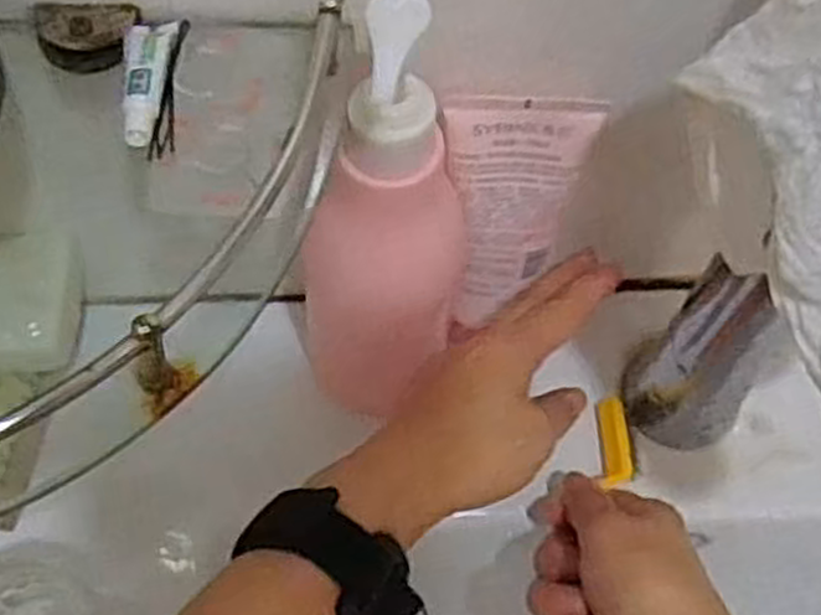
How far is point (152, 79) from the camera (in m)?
0.32
